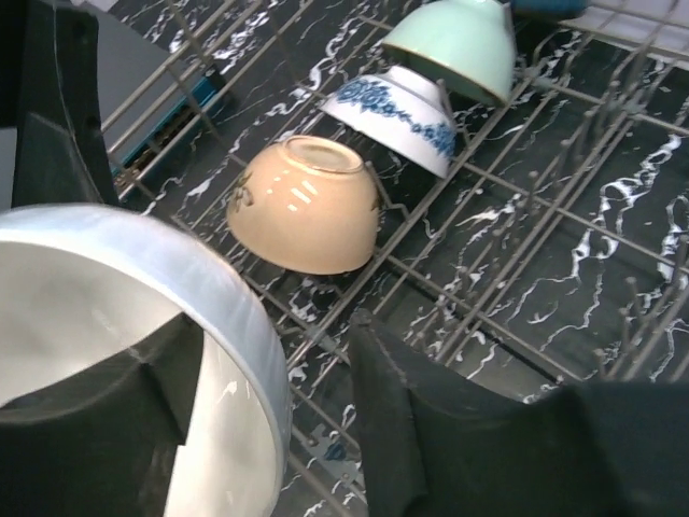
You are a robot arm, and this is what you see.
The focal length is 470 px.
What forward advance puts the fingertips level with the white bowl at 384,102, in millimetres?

221 mm or so.

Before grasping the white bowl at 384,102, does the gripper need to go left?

no

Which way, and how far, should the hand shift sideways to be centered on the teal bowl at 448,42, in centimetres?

Looks like 12.7 cm to the right.

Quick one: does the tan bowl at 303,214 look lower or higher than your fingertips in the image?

In the image, the tan bowl at 303,214 appears higher than the fingertips.

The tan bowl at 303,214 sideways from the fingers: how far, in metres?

0.012 m to the right, approximately.

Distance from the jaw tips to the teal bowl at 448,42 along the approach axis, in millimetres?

276 mm or so.

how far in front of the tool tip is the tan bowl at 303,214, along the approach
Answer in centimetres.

About 13.9 cm.

